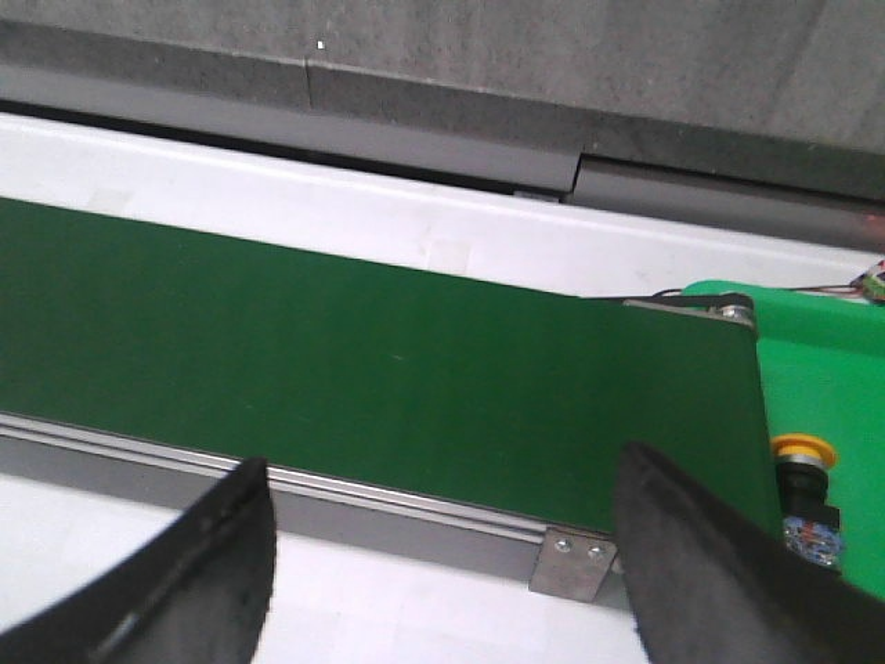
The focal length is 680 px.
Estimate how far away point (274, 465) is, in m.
0.332
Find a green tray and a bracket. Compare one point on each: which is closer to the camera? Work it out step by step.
Green tray: at (822, 360), depth ≈ 47.8 cm
Bracket: at (573, 560), depth ≈ 33.3 cm
Comparison: 33.3 < 47.8
Closer to the camera: bracket
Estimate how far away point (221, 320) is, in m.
0.390
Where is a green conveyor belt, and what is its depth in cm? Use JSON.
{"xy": [346, 360], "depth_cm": 37.6}
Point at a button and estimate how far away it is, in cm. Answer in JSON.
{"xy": [805, 471], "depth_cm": 38.4}
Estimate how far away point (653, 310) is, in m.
0.411
